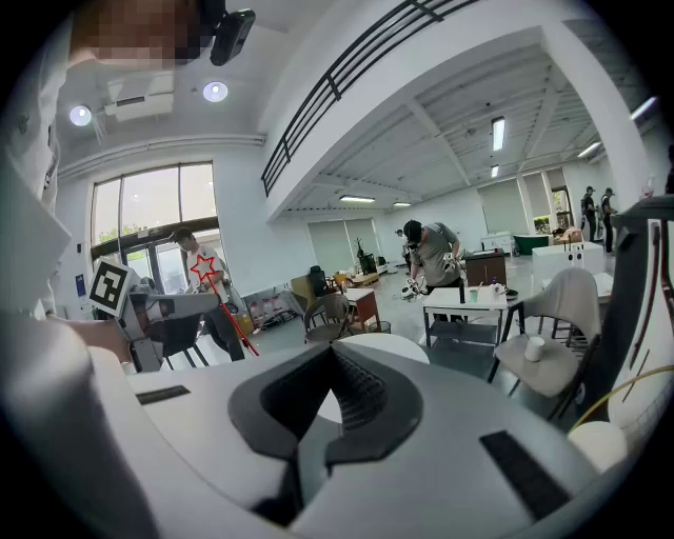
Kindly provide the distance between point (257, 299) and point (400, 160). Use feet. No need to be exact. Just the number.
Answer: 14
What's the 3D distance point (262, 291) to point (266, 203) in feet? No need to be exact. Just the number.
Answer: 7
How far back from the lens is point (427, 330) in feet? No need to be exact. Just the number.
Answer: 5
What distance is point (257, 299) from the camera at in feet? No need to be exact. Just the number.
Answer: 11
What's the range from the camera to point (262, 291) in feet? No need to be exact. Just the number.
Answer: 11
